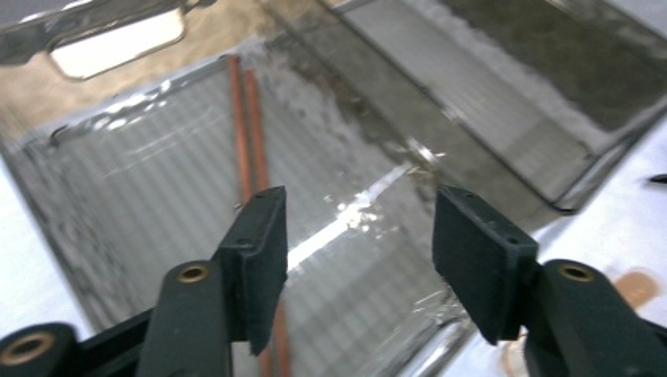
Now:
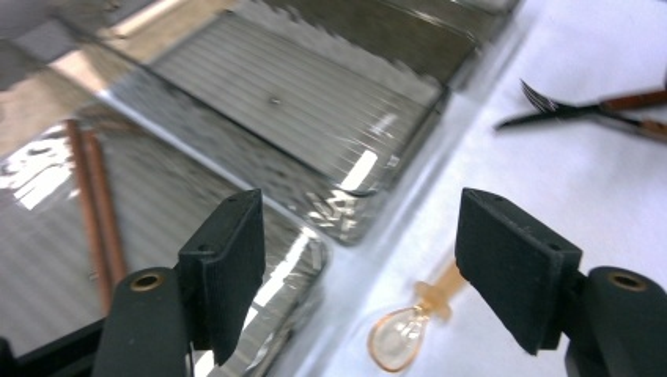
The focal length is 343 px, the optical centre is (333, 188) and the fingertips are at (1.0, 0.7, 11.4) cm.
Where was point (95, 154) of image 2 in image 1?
[252, 95]
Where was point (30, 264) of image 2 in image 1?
[183, 181]
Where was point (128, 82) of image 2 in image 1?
[300, 26]
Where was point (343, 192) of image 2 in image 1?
[543, 200]
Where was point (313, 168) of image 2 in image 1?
[509, 165]
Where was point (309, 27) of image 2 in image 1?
[469, 28]
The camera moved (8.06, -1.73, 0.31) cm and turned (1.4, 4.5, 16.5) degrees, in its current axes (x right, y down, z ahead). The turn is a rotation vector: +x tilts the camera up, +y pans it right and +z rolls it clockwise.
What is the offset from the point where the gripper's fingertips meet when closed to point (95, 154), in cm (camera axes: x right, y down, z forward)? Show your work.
Match in image 1: (252, 95)
Lens distortion: small
Corrected for the turn = (252, 95) rotated by (-1.4, -4.5, -16.5) degrees = (201, 133)
Disparity in x = 201 - 95 = 106 px
Pixels from centre = 201 - 333 = -132 px
Depth = (focal length · move right - pixels from centre · move ahead) / disparity = (343 · 8.06 - (-132) · 0.31) / 106 = (2764.58 - (-40.92)) / 106 = 2805.5 / 106 = 26.5 cm
Right of the camera ≈ -18.7 cm
Down from the camera ≈ -2.7 cm
Offset = (right, down, depth) - fingertips = (-18.7, -2.7, 26.5) - (1.0, 0.7, 11.4) = (-19.7, -3.4, 15.1) cm
Between the fingers? no
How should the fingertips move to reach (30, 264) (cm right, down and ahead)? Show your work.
Match in image 1: (183, 181)
Lens distortion: small
Corrected for the turn = (183, 181) rotated by (-1.4, -4.5, -16.5) degrees = (155, 238)
Disparity in x = 155 - 30 = 125 px
Pixels from centre = 155 - 333 = -178 px
Depth = (focal length · move right - pixels from centre · move ahead) / disparity = (343 · 8.06 - (-178) · 0.31) / 125 = (2764.58 - (-55.18)) / 125 = 2819.76 / 125 = 22.6 cm
Right of the camera ≈ -20.2 cm
Down from the camera ≈ 5.1 cm
Offset = (right, down, depth) - fingertips = (-20.2, 5.1, 22.6) - (1.0, 0.7, 11.4) = (-21.2, 4.4, 11.2) cm
Between the fingers? no
